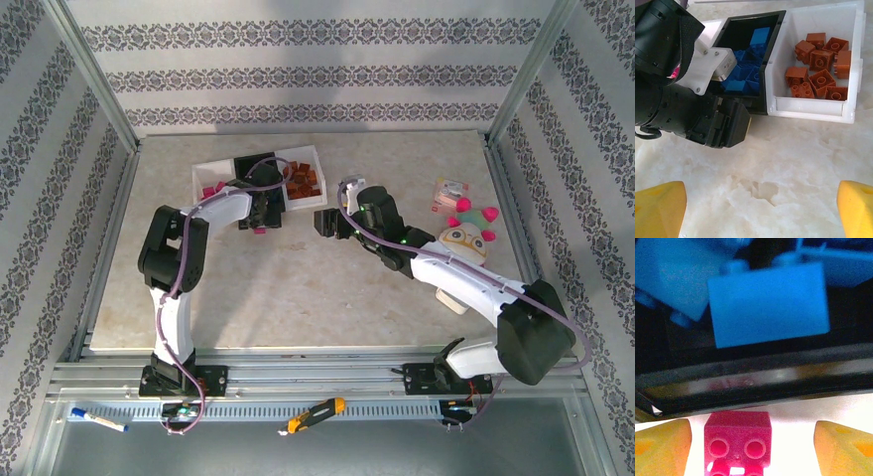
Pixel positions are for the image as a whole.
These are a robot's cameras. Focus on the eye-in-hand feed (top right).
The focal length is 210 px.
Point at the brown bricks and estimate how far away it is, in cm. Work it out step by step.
Position in the image: (818, 67)
Opposite edges: (809, 59), (832, 62)
Apparent size = √((832 - 809)² + (62 - 59)²) = 23 px
True size ≈ 3.7 cm
Depth = focal length × true size / apparent size = 210 × 3.7 / 23 = 33.8 cm
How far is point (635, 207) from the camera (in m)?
0.069
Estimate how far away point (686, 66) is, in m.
0.186
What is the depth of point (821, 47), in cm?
35.6
